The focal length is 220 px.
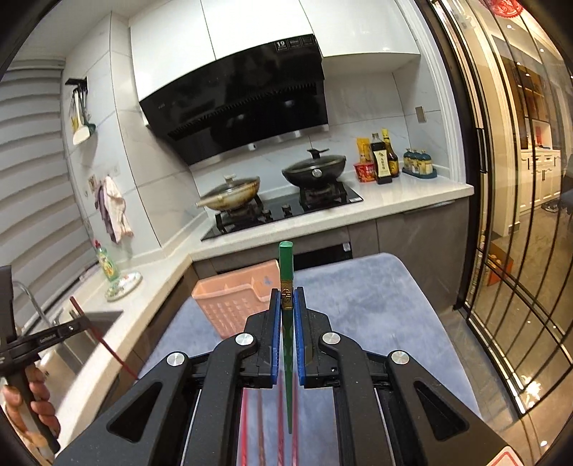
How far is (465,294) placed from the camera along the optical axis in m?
1.012

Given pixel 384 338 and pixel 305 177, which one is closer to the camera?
pixel 384 338

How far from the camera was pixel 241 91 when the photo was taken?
83.8 cm

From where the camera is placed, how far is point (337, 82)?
1.076m

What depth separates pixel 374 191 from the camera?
980 mm

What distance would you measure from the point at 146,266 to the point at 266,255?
1.933 ft

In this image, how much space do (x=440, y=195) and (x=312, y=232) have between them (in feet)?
1.885

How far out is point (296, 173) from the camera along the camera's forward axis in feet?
3.155

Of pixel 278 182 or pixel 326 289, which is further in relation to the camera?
pixel 278 182

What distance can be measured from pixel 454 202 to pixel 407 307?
0.693 meters

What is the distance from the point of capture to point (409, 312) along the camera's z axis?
1.267ft

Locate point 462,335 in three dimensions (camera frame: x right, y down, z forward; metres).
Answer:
(1.004, 0.541, 0.893)

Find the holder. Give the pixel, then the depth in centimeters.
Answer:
[236,297], 40.7 centimeters

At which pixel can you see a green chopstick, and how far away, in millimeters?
[286, 265], 112 millimeters

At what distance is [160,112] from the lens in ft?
2.743

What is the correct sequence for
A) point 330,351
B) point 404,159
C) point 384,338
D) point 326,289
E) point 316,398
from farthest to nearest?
point 404,159 > point 326,289 > point 384,338 > point 316,398 > point 330,351

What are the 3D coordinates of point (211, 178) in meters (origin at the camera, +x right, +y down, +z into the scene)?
(-0.496, -0.405, 1.348)

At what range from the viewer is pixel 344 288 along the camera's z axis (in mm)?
525

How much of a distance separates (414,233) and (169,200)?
3.936 ft
